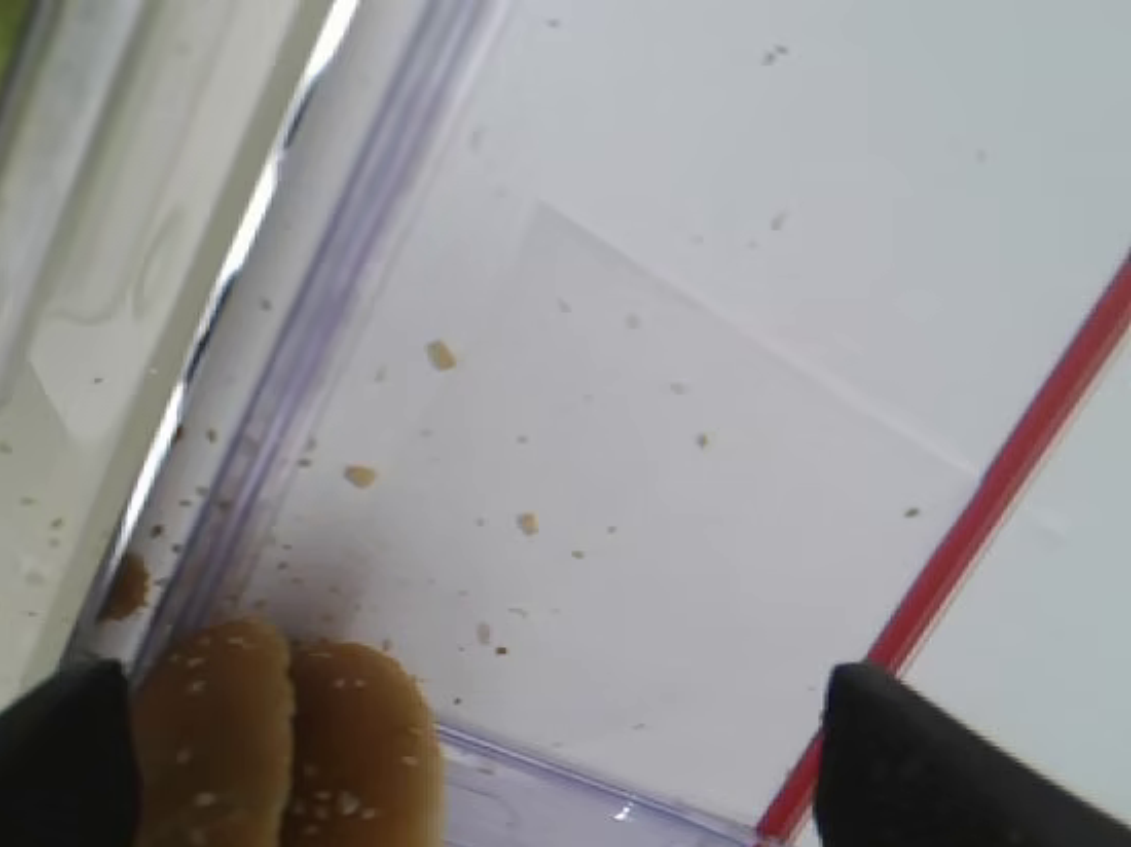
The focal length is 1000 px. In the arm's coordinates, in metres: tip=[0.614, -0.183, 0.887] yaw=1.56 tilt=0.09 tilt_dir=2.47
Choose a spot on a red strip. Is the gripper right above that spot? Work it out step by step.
Red strip: pixel (1086, 354)
Spot straight below the gripper: (446, 453)
Gap right in the image ≈ 0.150 m
Gap up in the image ≈ 0.021 m
Image right, in the arm's axes = (cos(yaw), sin(yaw)) = (cos(1.56), sin(1.56)) = (0.011, 1.000)
Image up, in the arm's axes = (-sin(yaw), cos(yaw)) = (-1.000, 0.011)
Move = gap right × image right + gap up × image up = 0.150 × (0.011, 1.000) + 0.021 × (-1.000, 0.011) = (-0.019, 0.150) m
Target = tip + move = (0.614, -0.183) + (-0.019, 0.150) = (0.595, -0.033) m
Distance to move = √((-0.019)² + 0.150²) = 0.151 m
Lined up (within 0.02 m)? 0.151 ≥ 0.02, so no
